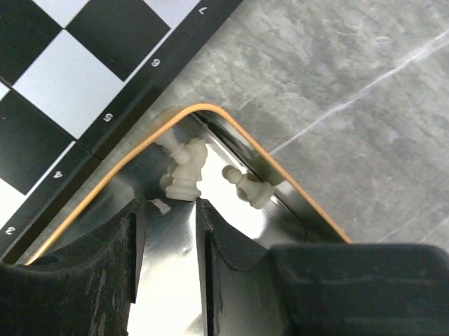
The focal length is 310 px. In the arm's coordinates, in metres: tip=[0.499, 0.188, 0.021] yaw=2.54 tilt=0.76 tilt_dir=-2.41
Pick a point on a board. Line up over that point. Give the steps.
Board: at (22, 80)
Spot straight below the gripper: (167, 200)
Error right in the picture ≈ -0.062 m
Error up in the picture ≈ 0.057 m
Picture right, in the arm's axes = (cos(yaw), sin(yaw)) = (cos(2.54), sin(2.54)) = (-0.824, 0.566)
Picture up, in the arm's axes = (-sin(yaw), cos(yaw)) = (-0.566, -0.824)
Move = error right × picture right + error up × picture up = -0.062 × (-0.824, 0.566) + 0.057 × (-0.566, -0.824) = (0.019, -0.082) m
Target = tip + move = (0.499, 0.188) + (0.019, -0.082) = (0.518, 0.106) m
Distance to move = √(0.019² + (-0.082)²) = 0.084 m
Lined up before moving (within 0.02 m)? 0.084 ≥ 0.02, so no
